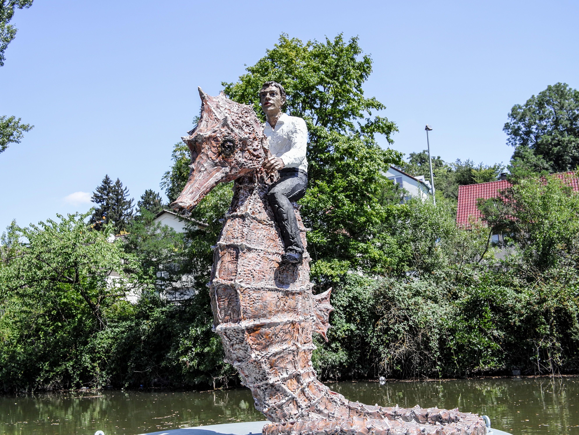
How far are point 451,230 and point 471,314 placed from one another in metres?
3.95

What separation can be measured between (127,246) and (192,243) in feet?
25.5

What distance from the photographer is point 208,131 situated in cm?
470

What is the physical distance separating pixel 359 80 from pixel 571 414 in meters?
11.7

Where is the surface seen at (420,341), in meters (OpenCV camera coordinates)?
(3.52, 3.33, 14.29)

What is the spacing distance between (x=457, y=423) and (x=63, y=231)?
44.2 ft

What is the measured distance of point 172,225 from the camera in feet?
99.5

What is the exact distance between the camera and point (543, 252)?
15489 mm

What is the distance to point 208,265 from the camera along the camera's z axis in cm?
1564

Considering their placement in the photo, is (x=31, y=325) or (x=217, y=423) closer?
(x=217, y=423)

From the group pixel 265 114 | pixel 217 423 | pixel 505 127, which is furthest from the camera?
pixel 505 127

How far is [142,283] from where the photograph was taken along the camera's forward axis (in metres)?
16.3

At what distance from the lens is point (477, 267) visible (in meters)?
16.1

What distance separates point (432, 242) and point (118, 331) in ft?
34.1

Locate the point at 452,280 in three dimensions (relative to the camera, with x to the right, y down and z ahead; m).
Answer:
(4.74, 1.85, 15.53)

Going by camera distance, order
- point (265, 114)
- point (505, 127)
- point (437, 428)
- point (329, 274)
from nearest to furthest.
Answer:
point (437, 428) < point (265, 114) < point (329, 274) < point (505, 127)

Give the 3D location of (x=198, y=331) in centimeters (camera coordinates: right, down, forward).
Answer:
(-245, 305, 1420)

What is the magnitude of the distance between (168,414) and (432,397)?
5735 mm

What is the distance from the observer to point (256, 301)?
456 cm

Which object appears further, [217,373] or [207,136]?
[217,373]

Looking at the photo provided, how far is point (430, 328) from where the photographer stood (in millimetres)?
14376

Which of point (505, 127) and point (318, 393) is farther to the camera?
point (505, 127)

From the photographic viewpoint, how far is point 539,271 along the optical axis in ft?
50.1
